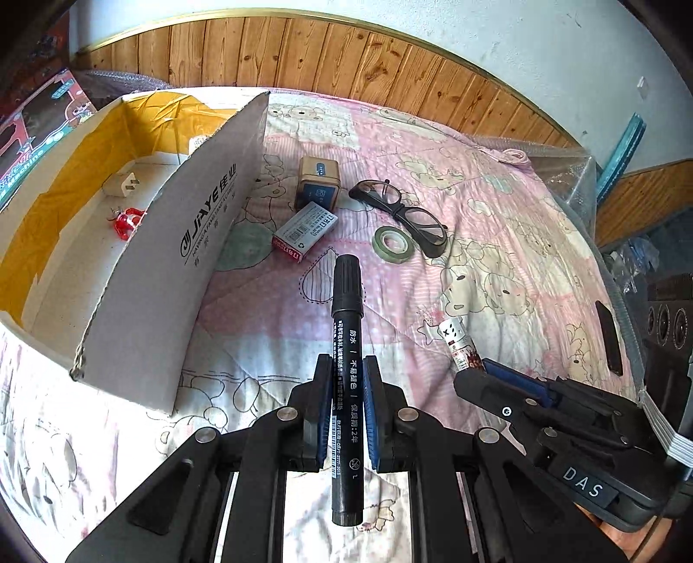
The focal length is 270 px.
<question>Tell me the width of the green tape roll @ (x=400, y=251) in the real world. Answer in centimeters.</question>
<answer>About 4.9 centimeters</answer>
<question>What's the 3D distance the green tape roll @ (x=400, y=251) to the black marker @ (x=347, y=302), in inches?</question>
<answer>About 7.4 inches</answer>
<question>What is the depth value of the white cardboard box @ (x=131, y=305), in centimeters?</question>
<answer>About 9.7 centimeters</answer>
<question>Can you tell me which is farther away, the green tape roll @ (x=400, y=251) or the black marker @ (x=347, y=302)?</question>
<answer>The green tape roll</answer>
